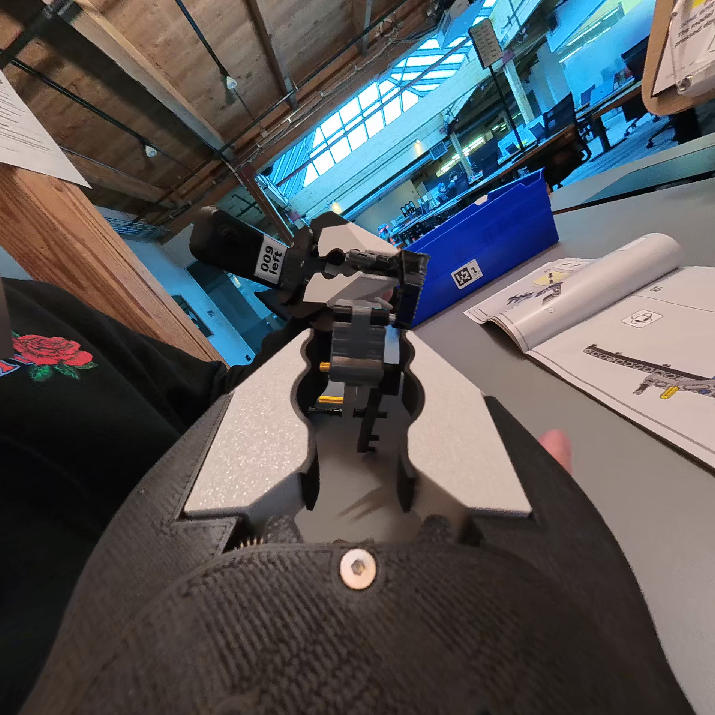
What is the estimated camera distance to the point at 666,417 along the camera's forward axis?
144 mm

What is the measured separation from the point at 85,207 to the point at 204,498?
3.734 feet

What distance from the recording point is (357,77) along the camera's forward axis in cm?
442.1

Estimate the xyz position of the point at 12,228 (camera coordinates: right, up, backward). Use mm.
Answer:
(-826, 309, -727)

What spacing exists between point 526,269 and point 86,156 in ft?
15.707

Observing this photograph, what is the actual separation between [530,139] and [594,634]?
5450 millimetres

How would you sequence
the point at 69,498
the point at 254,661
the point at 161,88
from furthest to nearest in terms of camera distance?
1. the point at 161,88
2. the point at 69,498
3. the point at 254,661

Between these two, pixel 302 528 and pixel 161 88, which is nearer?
pixel 302 528

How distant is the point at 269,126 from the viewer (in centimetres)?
449.5

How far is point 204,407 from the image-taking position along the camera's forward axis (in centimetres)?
39.6

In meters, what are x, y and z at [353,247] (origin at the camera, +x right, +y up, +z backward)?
(-0.002, 0.075, -0.206)

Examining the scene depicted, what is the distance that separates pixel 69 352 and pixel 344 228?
280 mm

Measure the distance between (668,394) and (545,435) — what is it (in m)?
0.060

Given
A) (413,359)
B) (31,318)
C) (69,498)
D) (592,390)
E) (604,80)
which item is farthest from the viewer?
(604,80)

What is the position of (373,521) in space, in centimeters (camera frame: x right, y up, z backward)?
(1.1, -10.8, -19.9)

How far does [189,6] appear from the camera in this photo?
2.686 m

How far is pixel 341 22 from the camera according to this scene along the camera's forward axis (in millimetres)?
3837

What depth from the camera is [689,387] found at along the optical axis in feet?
0.492

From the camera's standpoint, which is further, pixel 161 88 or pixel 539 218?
pixel 161 88

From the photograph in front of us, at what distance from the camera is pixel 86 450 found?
9.53 inches

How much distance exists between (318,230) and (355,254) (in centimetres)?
9.0

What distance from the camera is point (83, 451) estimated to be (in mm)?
241

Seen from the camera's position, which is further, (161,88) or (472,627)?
(161,88)
